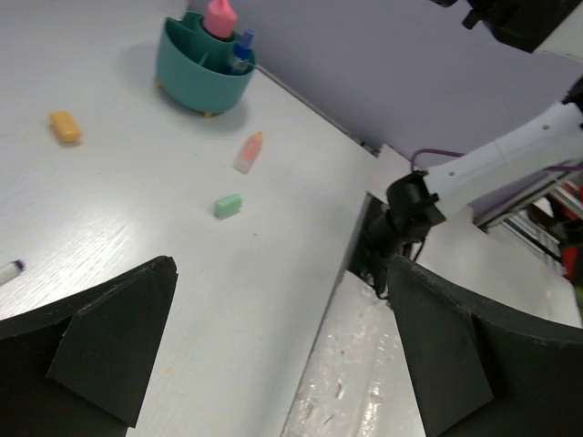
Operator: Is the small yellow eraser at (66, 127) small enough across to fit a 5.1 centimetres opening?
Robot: yes
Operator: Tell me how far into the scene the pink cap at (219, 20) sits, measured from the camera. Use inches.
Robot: 19.8
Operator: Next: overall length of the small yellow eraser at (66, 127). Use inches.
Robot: 1.7
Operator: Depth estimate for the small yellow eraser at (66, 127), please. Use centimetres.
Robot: 44.0
